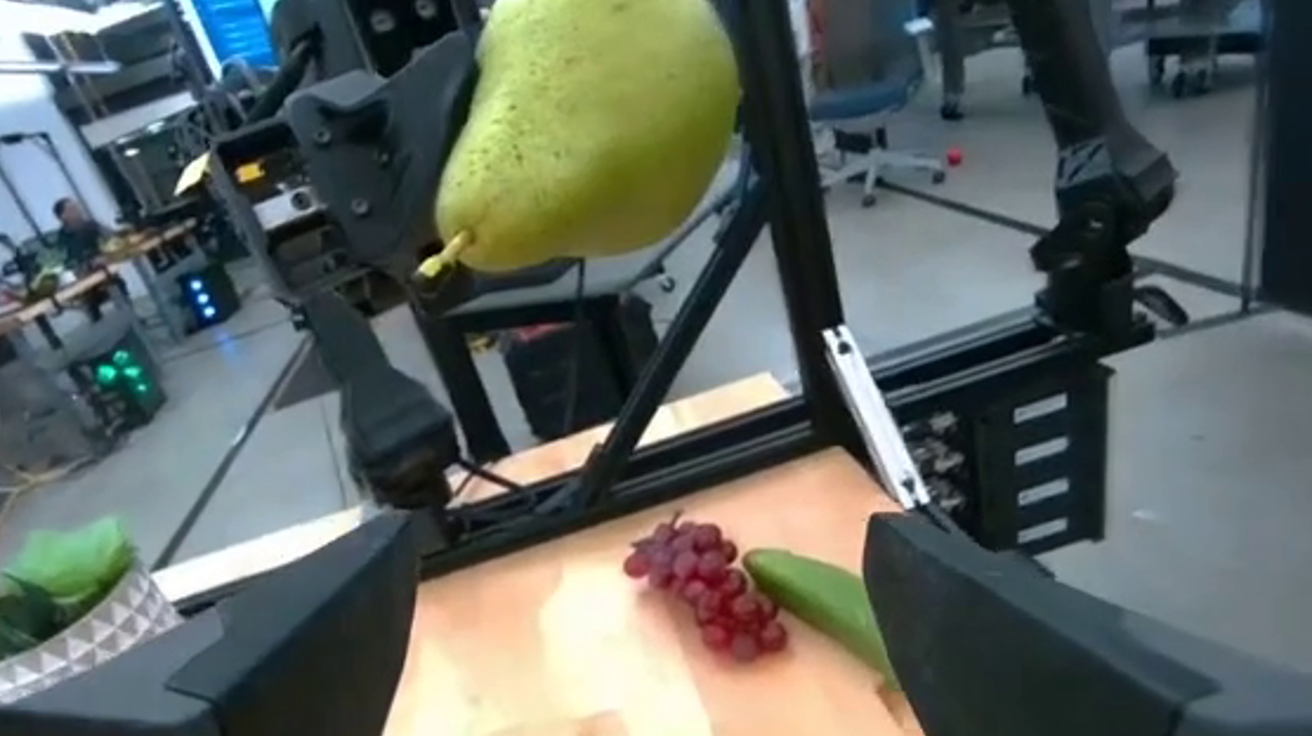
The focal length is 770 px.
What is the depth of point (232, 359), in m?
5.235
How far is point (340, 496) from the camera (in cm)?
294.3
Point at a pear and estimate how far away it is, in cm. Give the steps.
Location: (593, 142)
Edges: (461, 133), (730, 133)
Span in the image = 730 - 461 = 269 px
Real span ~ 6.9 cm
Distance from the camera = focal length * real span / span in the image = 770 * 6.9 / 269 = 19.8 cm
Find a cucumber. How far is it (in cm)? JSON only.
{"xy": [817, 590], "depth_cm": 47.0}
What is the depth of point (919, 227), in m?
3.743
